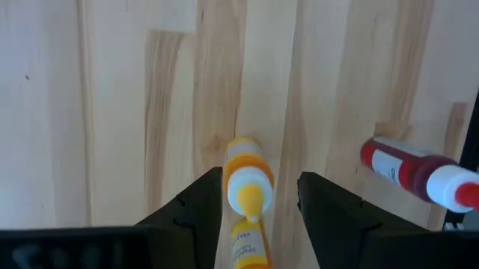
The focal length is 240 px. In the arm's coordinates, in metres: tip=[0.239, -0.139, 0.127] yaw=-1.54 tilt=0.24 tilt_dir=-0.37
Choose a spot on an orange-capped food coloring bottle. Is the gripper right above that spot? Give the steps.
Orange-capped food coloring bottle: pixel (248, 178)
Spot straight below the gripper: (249, 155)
Offset right in the image ≈ -0.003 m
Offset up in the image ≈ -0.009 m
Image right, in the arm's axes = (cos(yaw), sin(yaw)) = (cos(-1.54), sin(-1.54)) = (0.031, -1.000)
Image up, in the arm's axes = (-sin(yaw), cos(yaw)) = (1.000, 0.031)
Move = offset right * image right + offset up * image up = -0.003 * (0.031, -1.000) + (-0.009) * (1.000, 0.031) = (-0.009, 0.003) m
New position = tip + move = (0.239, -0.139) + (-0.009, 0.003) = (0.230, -0.136) m
Distance to move = sqrt((-0.009)^2 + 0.003^2) = 0.009 m
Lined up (within 0.02 m)? 0.009 < 0.02, so yes
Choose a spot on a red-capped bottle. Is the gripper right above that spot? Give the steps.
Red-capped bottle: pixel (420, 170)
Spot straight below the gripper: (249, 155)
Offset right in the image ≈ 0.119 m
Offset up in the image ≈ -0.012 m
Image right, in the arm's axes = (cos(yaw), sin(yaw)) = (cos(-1.54), sin(-1.54)) = (0.031, -1.000)
Image up, in the arm's axes = (-sin(yaw), cos(yaw)) = (1.000, 0.031)
Move = offset right * image right + offset up * image up = 0.119 * (0.031, -1.000) + (-0.012) * (1.000, 0.031) = (-0.008, -0.119) m
New position = tip + move = (0.239, -0.139) + (-0.008, -0.119) = (0.231, -0.258) m
Distance to move = sqrt((-0.008)^2 + (-0.119)^2) = 0.119 m
Lined up (within 0.02 m)? 0.119 >= 0.02, so no
